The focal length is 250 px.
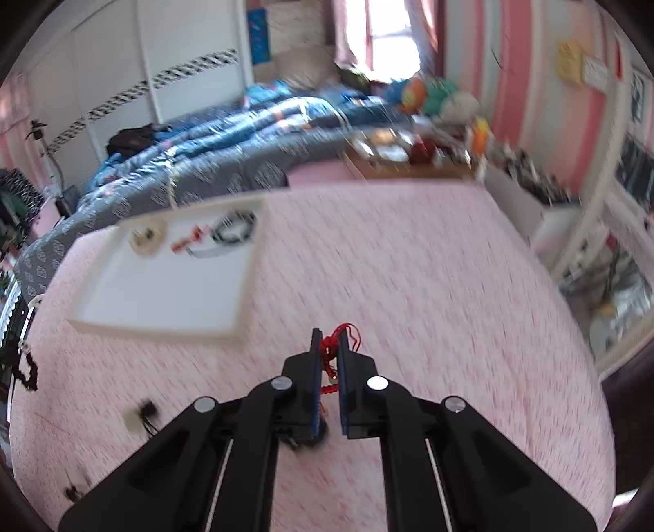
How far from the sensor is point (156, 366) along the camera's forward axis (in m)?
0.22

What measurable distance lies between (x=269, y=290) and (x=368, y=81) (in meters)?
1.94

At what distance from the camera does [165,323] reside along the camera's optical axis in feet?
0.86

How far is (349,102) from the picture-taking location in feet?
4.89

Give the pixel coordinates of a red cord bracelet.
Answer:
[332,352]

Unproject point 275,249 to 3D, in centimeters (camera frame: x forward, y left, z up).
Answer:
(34.2, 7.3, 2.7)

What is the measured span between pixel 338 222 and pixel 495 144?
77.2cm

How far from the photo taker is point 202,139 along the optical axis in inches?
47.46

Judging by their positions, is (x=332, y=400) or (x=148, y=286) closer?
(x=332, y=400)

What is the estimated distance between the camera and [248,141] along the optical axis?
44.66 inches

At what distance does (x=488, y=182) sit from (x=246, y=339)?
650 millimetres

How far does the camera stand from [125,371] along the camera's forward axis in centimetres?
21.3

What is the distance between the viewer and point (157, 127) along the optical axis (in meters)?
1.75

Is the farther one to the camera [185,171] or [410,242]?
[185,171]

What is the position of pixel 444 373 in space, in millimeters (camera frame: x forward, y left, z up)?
(212, -114, -102)

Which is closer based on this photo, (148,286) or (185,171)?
(148,286)

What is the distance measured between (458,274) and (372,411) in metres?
0.28

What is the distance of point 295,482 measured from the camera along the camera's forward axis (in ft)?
0.50
